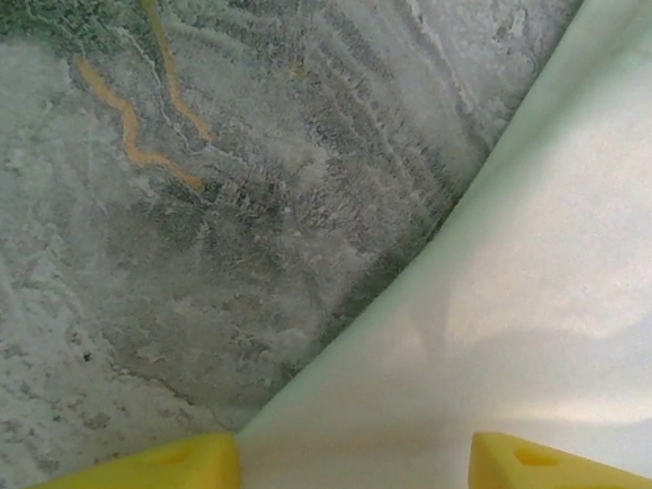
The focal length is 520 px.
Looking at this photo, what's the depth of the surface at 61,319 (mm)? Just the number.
88

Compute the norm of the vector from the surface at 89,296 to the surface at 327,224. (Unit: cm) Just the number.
4

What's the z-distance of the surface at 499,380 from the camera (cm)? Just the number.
10

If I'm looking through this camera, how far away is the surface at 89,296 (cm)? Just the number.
9

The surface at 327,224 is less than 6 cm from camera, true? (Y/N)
N.

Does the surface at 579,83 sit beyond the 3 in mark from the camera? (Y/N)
Y.

